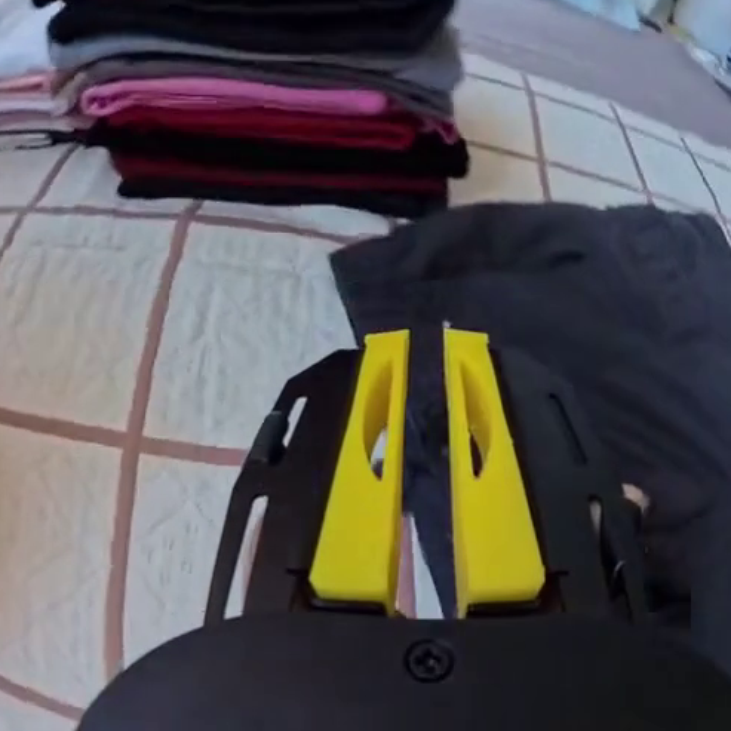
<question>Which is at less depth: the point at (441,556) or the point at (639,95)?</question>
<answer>The point at (441,556).</answer>
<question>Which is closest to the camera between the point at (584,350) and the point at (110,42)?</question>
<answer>The point at (110,42).</answer>
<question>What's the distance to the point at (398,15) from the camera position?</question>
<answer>About 17.8 cm.</answer>
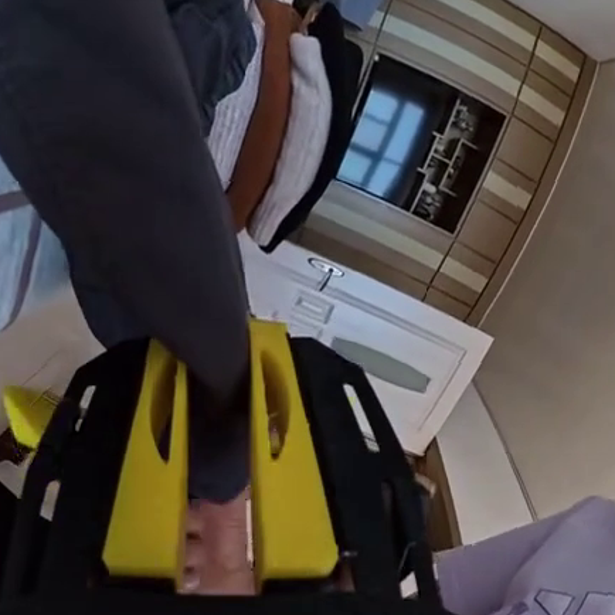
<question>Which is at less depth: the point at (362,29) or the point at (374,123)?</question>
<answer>The point at (362,29).</answer>
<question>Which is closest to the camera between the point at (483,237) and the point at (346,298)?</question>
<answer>The point at (346,298).</answer>
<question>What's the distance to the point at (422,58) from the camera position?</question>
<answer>About 292.6 cm.</answer>
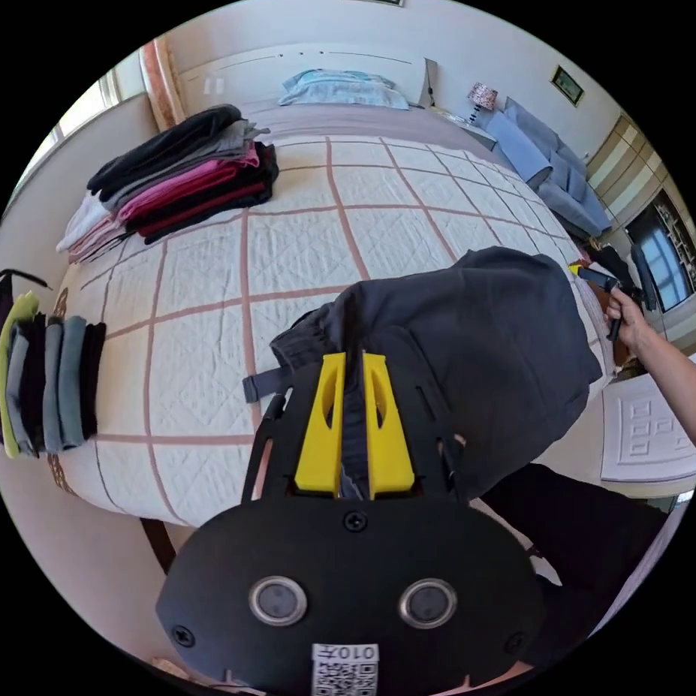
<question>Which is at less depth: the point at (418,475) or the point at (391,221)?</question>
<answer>The point at (418,475).</answer>
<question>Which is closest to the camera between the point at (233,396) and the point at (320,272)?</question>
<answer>The point at (233,396).</answer>
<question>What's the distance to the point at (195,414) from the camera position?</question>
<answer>About 20.1 cm.</answer>
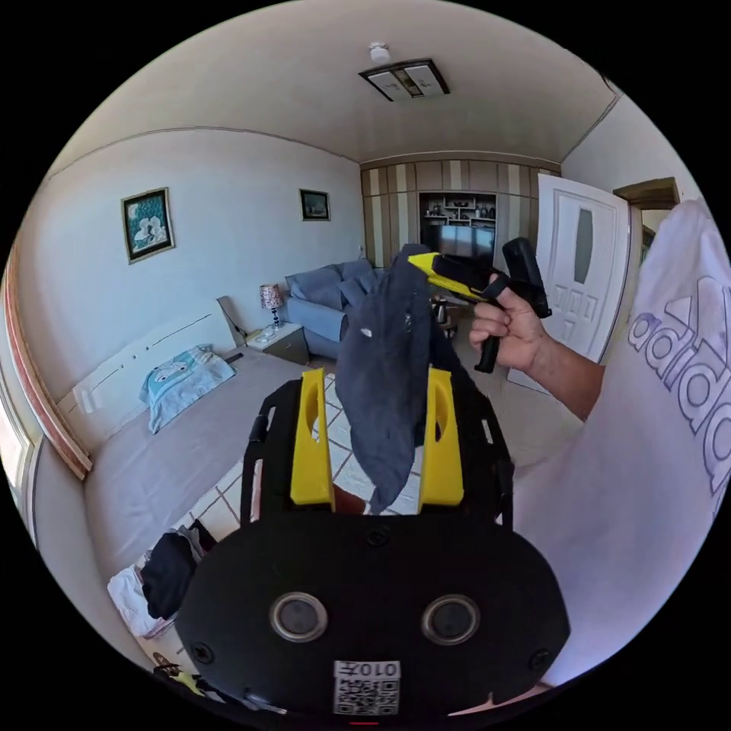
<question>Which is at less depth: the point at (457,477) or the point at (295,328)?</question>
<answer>The point at (457,477).</answer>
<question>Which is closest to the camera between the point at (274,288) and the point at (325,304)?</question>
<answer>The point at (274,288).</answer>
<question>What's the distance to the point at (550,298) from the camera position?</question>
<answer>About 128.0 cm.</answer>
